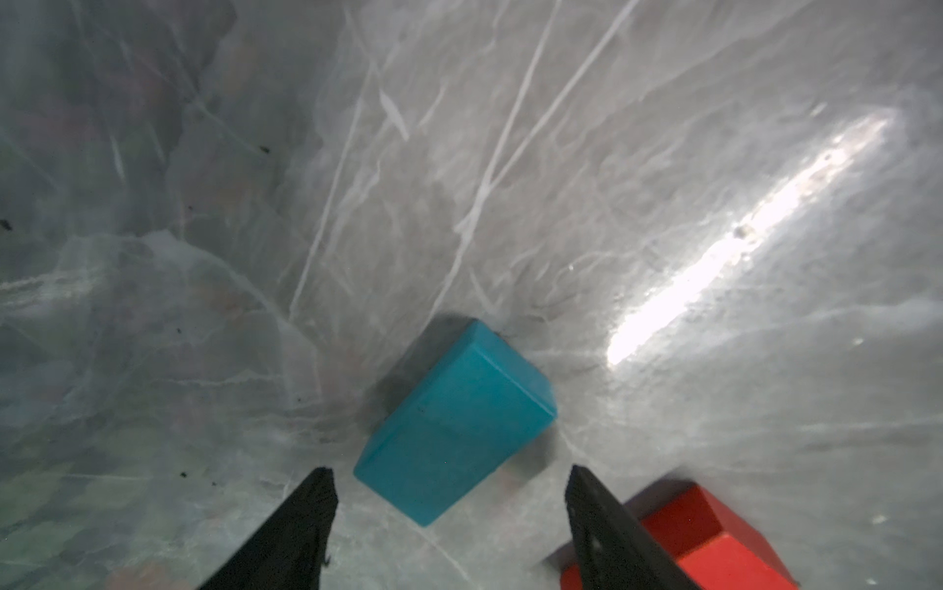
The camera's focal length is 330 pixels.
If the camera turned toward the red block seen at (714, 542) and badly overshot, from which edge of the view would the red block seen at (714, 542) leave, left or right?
left
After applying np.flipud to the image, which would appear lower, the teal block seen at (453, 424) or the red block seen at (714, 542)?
the teal block
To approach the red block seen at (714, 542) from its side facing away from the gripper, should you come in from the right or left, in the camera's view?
right
